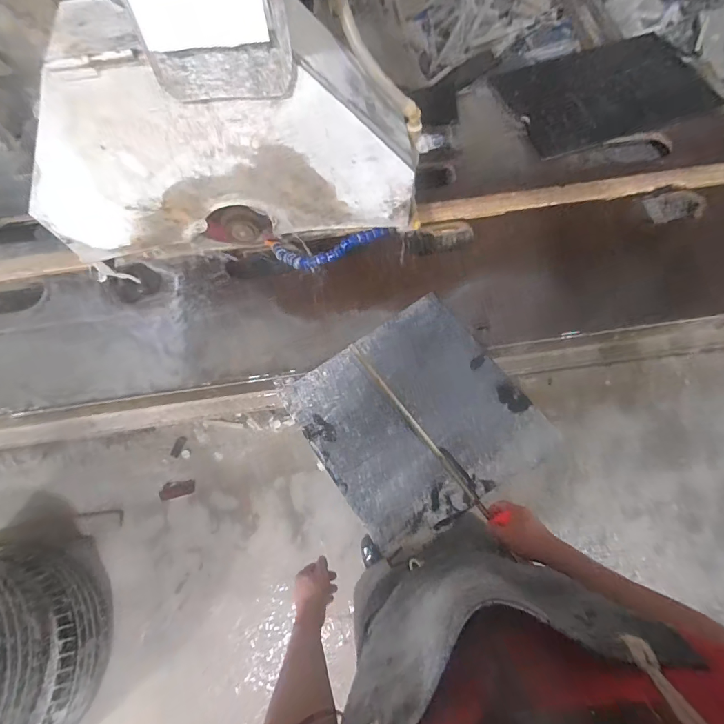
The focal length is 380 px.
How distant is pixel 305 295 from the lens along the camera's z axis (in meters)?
0.901

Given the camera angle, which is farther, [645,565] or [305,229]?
[645,565]

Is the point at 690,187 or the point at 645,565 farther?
the point at 645,565

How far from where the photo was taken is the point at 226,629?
1343 mm

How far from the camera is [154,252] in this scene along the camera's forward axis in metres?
0.785

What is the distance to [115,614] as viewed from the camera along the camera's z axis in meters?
1.314

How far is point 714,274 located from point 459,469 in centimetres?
84.4

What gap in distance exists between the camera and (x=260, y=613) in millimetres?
1344

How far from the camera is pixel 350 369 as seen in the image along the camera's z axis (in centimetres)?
82.3

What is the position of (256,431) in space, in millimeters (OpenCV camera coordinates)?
(-433, 282, 1550)

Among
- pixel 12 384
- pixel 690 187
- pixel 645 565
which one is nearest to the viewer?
pixel 12 384

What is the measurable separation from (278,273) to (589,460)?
1312 millimetres

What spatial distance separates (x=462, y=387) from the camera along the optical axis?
2.655 feet

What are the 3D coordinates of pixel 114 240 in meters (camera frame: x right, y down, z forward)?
(-0.478, -0.235, 0.721)

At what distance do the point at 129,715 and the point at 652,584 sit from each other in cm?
184.4

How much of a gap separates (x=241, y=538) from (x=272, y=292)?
102.1 centimetres

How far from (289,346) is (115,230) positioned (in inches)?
15.76

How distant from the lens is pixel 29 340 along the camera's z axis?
0.872 metres

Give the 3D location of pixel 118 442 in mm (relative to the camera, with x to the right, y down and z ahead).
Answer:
(-982, 321, 1509)

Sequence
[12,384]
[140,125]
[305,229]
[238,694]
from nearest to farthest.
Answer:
[140,125], [305,229], [12,384], [238,694]

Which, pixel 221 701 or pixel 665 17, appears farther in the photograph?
pixel 665 17

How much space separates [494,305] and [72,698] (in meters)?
1.657

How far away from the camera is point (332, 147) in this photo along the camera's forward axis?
1.969 feet
